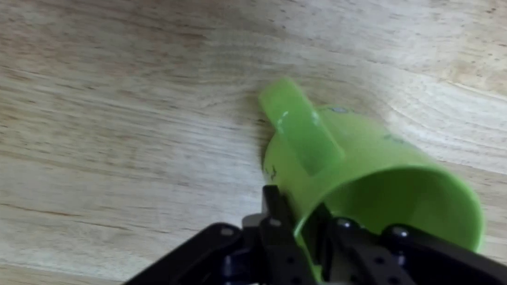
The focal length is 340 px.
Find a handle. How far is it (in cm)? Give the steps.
Location: (319, 142)
Opposite edges: (281, 137), (317, 113)
Span in pixels = √((317 - 281)² + (137 - 113)²) = 43 px
Physical span ≈ 1.9 cm
Distance from the camera = focal length · physical span / span in pixels = 340 · 1.9 / 43 = 15.0 cm
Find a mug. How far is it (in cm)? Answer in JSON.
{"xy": [340, 164], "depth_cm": 14.3}
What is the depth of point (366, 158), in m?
0.140
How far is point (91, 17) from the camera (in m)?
0.190
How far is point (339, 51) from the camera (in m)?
0.203
